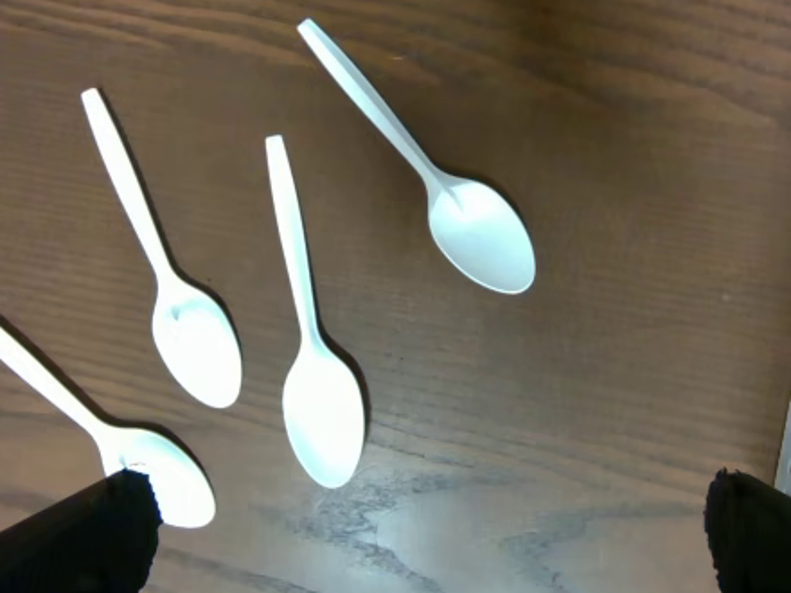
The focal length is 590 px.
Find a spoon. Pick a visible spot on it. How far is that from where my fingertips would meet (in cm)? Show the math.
Where the fingertips would meet: pixel (419, 504), depth: about 9.5 cm
Spoon: pixel (195, 335), depth: about 28.1 cm
Ahead = object depth - fingertip depth = 28.1 - 9.5 = 18.6 cm
Right of the fingertips: about -11.0 cm
Down from the fingertips: about -1.6 cm
Distance = sqrt(ahead^2 + right^2 + down^2) = sqrt(18.6^2 + (-11.0)^2 + (-1.6)^2) = 21.7 cm
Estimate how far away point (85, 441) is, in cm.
28.5
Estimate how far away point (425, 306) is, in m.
0.279
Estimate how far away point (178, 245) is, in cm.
28.4
